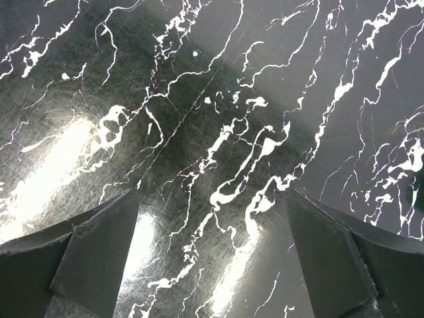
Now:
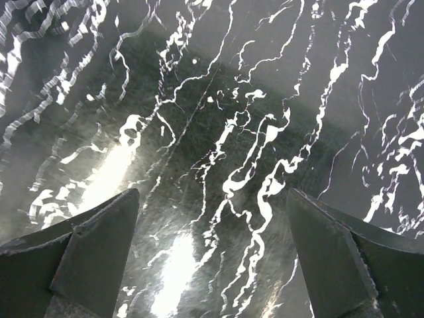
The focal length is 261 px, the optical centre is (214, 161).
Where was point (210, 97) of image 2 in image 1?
[208, 98]
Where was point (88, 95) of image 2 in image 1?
[64, 75]
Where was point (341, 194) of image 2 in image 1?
hidden
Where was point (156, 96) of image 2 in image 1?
[147, 87]
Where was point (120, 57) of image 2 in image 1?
[108, 33]
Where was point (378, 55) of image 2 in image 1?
[382, 79]
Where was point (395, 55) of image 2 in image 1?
[397, 82]
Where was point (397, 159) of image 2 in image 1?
[385, 187]
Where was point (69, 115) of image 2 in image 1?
[37, 95]
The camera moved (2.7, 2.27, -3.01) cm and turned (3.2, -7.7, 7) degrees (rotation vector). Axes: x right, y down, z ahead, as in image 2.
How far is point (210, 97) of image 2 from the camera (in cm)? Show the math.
Match in image 1: (208, 98)
Lens distortion: small
Corrected for the turn = (208, 98) rotated by (-3.2, 7.7, -7) degrees = (236, 112)
Disparity in x = 236 - 210 = 26 px
Pixels from centre = 236 - 214 = 22 px
Depth = (focal length × move right - pixels from centre × move ahead) / disparity = (261 × 2.7 - 22 × (-3.01)) / 26 = (704.7 - (-66.22)) / 26 = 770.92 / 26 = 29.7 cm
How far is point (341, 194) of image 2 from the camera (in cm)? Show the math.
Match in image 1: hidden, so can't triangulate
Depth ≈ 29.6 cm
